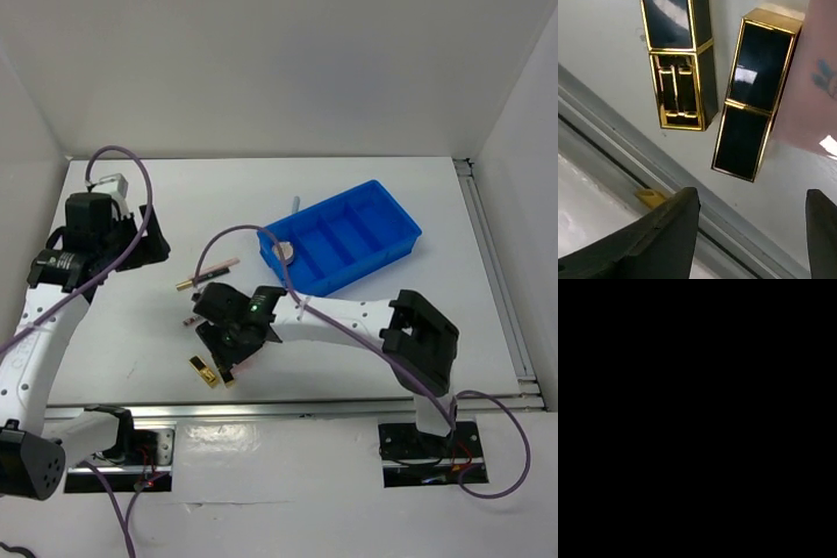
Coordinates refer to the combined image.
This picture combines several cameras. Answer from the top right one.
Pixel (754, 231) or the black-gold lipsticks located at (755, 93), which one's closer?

black-gold lipsticks located at (755, 93)

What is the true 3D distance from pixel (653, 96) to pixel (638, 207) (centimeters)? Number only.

7.1

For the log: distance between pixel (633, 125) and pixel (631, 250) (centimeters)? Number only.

14.1

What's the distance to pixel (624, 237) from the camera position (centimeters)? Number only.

10.0

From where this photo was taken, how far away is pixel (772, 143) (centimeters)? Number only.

20.0

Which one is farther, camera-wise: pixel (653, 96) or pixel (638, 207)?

pixel (638, 207)

